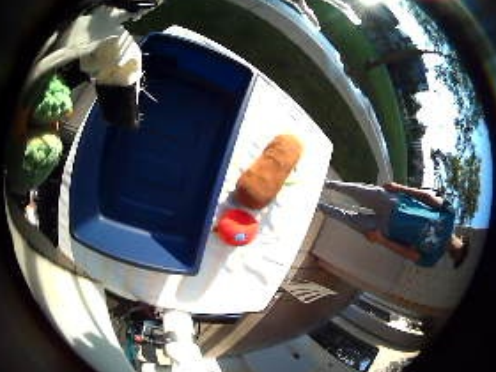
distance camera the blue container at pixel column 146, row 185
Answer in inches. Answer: 8.9
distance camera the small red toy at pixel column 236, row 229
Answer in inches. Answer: 9.6
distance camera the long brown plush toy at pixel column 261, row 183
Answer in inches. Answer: 10.0
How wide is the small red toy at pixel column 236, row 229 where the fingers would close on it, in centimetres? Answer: 8.0
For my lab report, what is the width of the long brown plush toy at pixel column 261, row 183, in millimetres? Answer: 73
